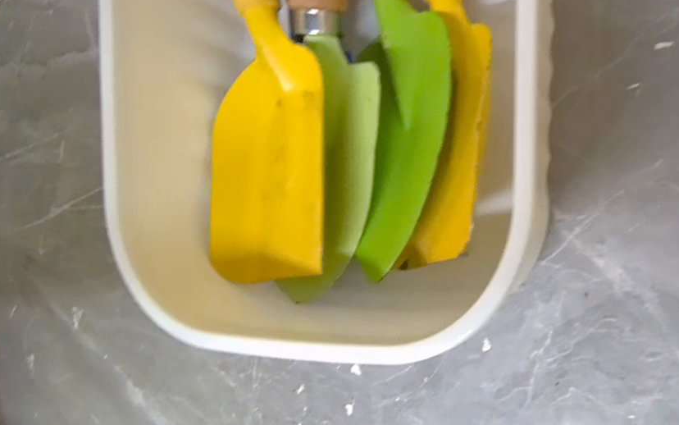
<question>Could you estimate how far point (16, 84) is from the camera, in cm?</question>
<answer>roughly 38.4 cm</answer>
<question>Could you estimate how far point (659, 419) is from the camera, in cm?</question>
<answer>roughly 18.2 cm</answer>
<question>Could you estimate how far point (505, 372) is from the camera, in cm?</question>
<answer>roughly 21.8 cm</answer>
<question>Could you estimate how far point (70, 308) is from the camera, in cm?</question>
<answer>roughly 35.5 cm</answer>
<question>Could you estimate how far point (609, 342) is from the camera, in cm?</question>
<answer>roughly 19.5 cm</answer>
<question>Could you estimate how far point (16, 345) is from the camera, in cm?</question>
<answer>roughly 37.7 cm</answer>
